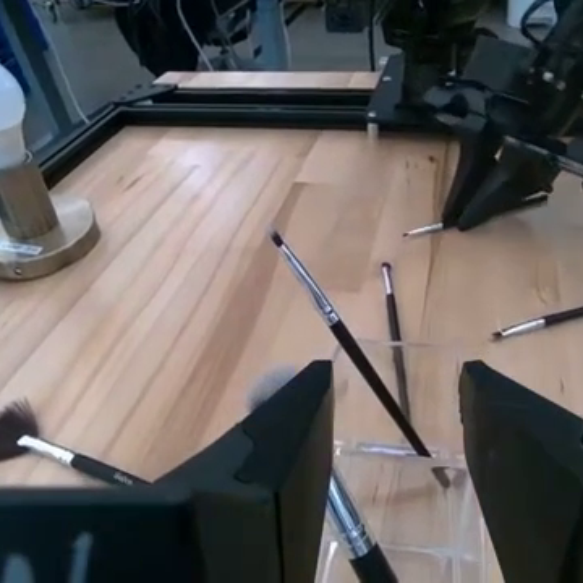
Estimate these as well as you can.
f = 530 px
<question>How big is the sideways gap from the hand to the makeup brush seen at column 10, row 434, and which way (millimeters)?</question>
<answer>left by 209 mm</answer>
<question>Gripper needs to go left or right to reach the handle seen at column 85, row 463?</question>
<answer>left</answer>
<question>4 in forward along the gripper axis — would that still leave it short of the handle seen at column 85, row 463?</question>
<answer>yes</answer>
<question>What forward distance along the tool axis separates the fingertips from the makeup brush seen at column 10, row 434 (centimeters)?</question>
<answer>16.0 cm</answer>
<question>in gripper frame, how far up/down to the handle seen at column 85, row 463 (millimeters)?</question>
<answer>down by 126 mm</answer>
